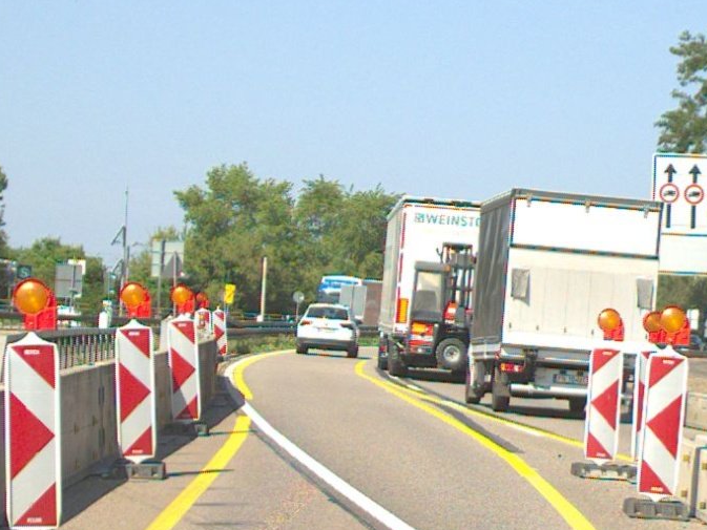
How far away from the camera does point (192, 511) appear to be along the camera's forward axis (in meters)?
23.7

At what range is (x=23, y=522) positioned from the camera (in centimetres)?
2218

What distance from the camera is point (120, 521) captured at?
2288 cm

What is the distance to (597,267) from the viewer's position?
5295 cm

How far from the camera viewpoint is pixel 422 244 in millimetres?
79215
